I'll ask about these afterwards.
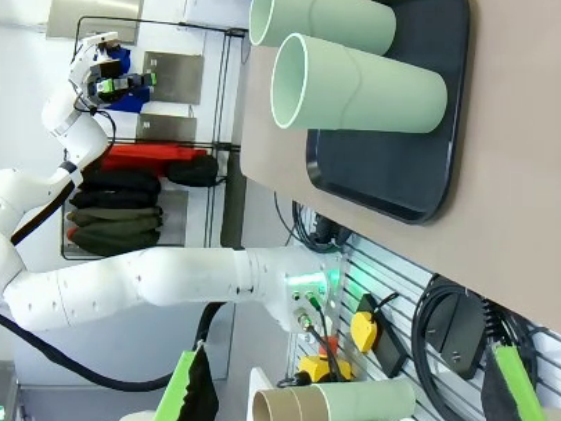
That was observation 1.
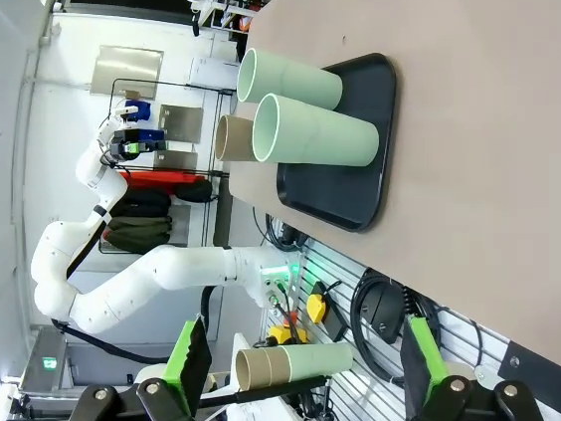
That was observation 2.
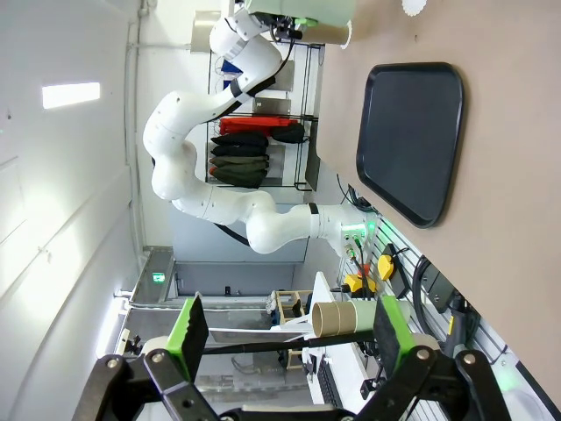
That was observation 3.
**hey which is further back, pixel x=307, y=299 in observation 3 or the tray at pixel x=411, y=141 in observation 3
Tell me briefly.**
Looks like pixel x=307, y=299 in observation 3.

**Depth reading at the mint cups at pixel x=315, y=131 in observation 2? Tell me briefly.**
The camera is 435 millimetres from the mint cups at pixel x=315, y=131 in observation 2.

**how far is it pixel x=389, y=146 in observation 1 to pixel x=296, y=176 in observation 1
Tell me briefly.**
Approximately 283 millimetres.

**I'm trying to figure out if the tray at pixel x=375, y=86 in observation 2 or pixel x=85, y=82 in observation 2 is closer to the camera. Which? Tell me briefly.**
Looks like the tray at pixel x=375, y=86 in observation 2.

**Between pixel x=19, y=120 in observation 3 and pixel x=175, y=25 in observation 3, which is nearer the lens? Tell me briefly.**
Pixel x=19, y=120 in observation 3, I think.

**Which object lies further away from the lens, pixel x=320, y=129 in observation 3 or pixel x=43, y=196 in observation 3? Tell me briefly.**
Pixel x=43, y=196 in observation 3, by depth.

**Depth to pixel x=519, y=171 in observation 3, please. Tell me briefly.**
Roughly 285 millimetres from the viewpoint.

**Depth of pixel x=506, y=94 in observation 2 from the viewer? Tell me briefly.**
Maybe 296 millimetres.

